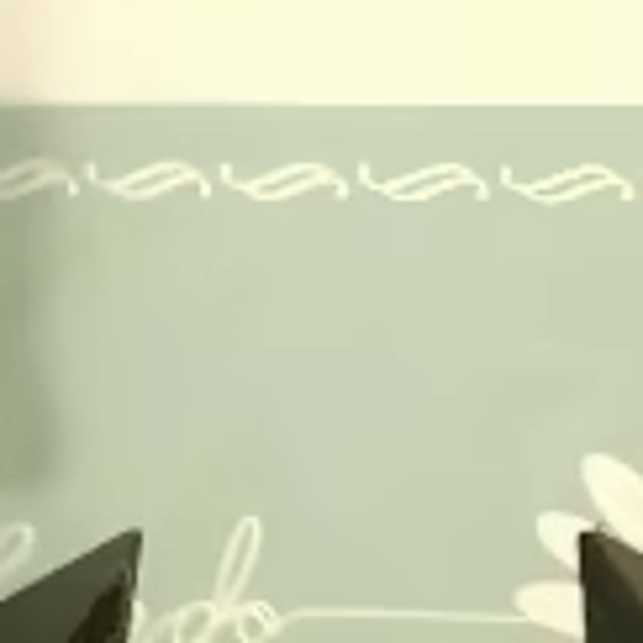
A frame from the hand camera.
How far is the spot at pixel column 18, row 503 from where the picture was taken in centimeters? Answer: Maybe 35.6 cm.
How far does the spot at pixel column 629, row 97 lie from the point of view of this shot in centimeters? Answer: 30.6 cm from the camera.
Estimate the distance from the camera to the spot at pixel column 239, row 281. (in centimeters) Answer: Approximately 33.1 cm.
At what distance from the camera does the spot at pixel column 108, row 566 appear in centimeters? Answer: About 17.7 cm from the camera.
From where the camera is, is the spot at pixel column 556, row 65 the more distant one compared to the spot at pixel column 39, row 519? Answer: no
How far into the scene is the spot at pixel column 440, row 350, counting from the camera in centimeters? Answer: It's roughly 32.8 cm from the lens.
